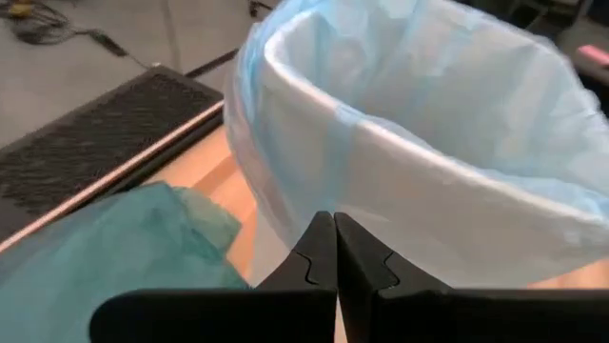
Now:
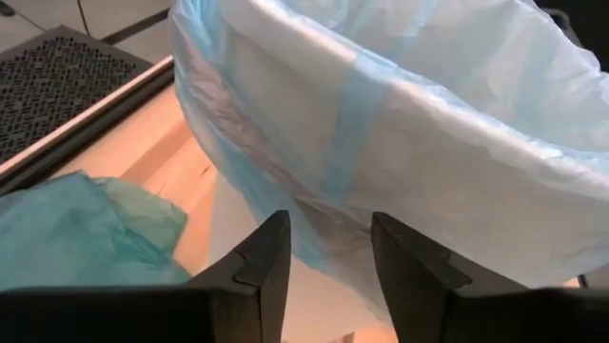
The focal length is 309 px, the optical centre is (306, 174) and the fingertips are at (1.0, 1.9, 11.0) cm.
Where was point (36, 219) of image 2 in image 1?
[129, 216]
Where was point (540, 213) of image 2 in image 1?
[488, 225]
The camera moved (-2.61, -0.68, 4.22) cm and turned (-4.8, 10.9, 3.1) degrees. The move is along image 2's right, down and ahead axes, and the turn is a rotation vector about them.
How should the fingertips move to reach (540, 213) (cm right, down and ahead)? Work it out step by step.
Same point in image 1: (488, 225)
Lens distortion: small
With the camera's turn undone = (488, 225) rotated by (4.8, -10.9, -3.1) degrees = (416, 188)
Parallax in x = 416 - 540 = -124 px
Pixels from centre = 416 - 306 = 110 px
Depth = (focal length * move right - pixels from centre * move ahead) / parallax = (309 * (-2.61) - 110 * 4.22) / (-124) = (-806.49 - 464.2) / (-124) = -1270.69 / (-124) = 10.2 cm
Right of the camera = (x - centre x) * depth / focal length = (540 - 306) * 10.2 / 309 = 7.7 cm
Down from the camera = (y - centre y) * depth / focal length = (213 - 174) * 10.2 / 309 = 1.3 cm
Offset = (right, down, depth) - fingertips = (7.7, 1.3, 10.2) - (1.0, 1.9, 11.0) = (6.7, -0.6, -0.8) cm
Would the fingertips close on that exact spot? no
